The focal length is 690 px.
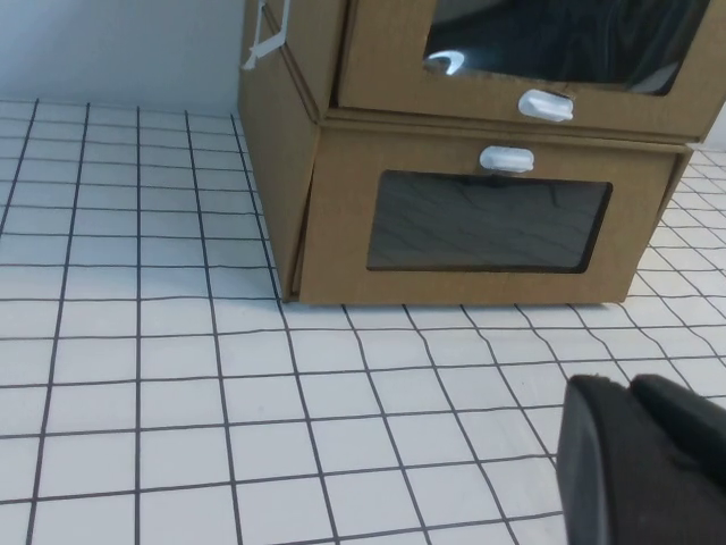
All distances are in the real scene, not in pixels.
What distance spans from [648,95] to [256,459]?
331mm

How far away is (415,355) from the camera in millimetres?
461

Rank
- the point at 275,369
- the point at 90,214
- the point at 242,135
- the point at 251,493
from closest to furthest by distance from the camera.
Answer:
the point at 251,493 < the point at 275,369 < the point at 90,214 < the point at 242,135

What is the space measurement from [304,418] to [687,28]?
331mm

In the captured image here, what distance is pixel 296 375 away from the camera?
425 millimetres

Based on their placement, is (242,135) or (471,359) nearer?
(471,359)

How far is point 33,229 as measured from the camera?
49.1cm

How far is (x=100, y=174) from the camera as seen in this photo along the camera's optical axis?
0.567 meters

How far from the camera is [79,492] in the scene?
334mm

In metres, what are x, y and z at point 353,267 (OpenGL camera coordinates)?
(-0.002, 0.010, -0.463)

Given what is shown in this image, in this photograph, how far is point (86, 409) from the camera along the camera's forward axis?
0.375 meters

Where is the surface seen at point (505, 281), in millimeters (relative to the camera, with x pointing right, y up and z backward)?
(111, 1, -509)

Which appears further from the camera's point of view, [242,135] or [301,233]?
[242,135]

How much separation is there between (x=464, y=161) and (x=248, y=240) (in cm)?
18.3

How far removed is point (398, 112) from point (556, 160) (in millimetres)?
120

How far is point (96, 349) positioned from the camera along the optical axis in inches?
16.16

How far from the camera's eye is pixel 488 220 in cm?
47.9

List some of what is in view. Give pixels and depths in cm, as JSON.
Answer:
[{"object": "shoe box", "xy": [511, 57], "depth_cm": 40.6}]
